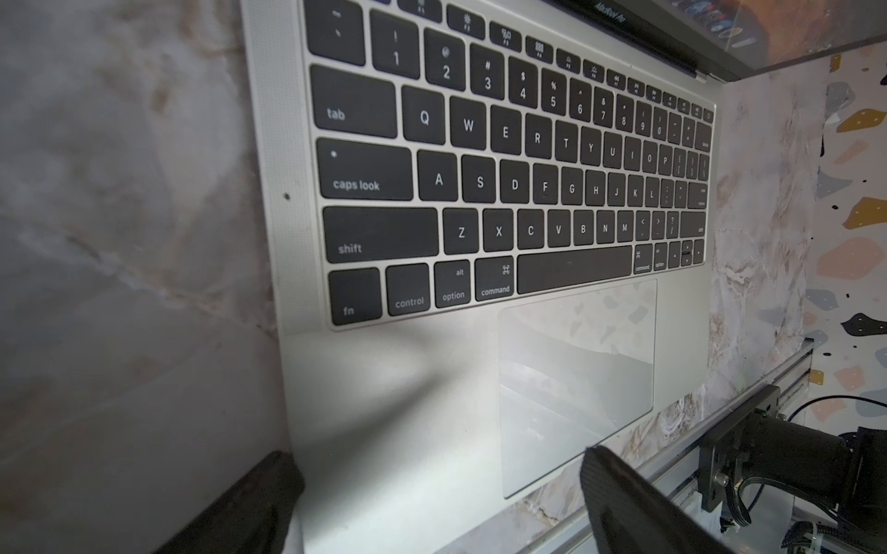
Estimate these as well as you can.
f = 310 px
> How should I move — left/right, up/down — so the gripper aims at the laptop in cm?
2.0 cm right; 8.0 cm up
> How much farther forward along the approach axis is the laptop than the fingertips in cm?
7.0 cm
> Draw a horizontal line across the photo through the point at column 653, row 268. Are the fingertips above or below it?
below
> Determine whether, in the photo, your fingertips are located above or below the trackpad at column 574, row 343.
below
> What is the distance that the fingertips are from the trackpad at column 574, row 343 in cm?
10.4 cm
